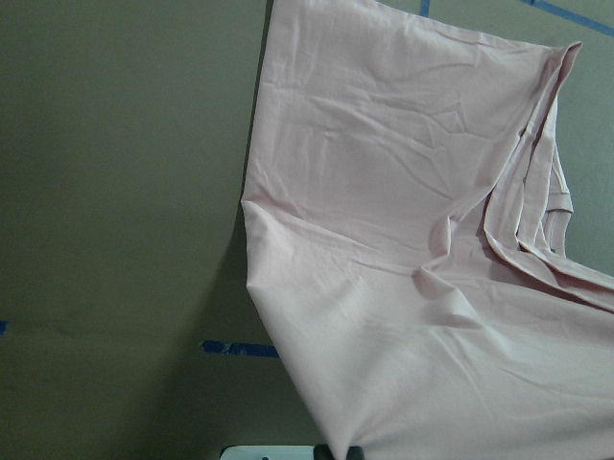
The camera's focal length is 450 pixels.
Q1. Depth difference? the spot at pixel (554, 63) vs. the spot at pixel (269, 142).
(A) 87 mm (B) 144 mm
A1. (A) 87 mm

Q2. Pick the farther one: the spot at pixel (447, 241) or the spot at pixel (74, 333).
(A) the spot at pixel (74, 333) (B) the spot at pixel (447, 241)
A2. (B) the spot at pixel (447, 241)

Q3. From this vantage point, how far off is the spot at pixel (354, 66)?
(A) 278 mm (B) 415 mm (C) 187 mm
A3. (B) 415 mm

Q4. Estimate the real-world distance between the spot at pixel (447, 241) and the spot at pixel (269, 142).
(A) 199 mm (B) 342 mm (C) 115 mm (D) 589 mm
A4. (A) 199 mm

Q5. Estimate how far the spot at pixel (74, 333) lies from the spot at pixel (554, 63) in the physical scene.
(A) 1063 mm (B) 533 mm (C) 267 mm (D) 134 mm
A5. (B) 533 mm

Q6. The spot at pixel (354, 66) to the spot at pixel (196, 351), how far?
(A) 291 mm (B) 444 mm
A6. (A) 291 mm

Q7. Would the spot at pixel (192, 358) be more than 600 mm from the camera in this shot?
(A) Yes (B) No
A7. (B) No

